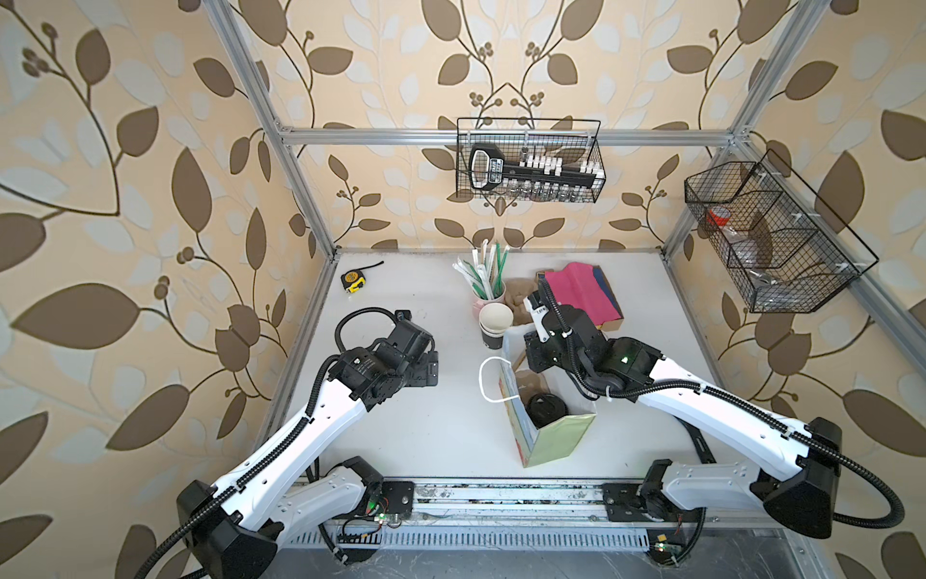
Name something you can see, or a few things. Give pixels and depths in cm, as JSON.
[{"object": "pink cup with straws", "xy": [487, 286], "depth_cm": 89.1}]
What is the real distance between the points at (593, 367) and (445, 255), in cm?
77.5
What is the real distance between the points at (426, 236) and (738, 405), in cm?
98.3
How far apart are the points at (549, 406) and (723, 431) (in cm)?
34.4
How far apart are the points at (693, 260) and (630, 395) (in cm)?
85.9
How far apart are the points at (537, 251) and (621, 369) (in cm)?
79.8
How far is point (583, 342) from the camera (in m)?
0.53
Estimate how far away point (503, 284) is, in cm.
99.7
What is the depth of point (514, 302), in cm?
106.5
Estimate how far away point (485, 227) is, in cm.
118.5
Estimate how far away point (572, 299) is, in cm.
104.0
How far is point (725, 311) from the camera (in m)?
1.00
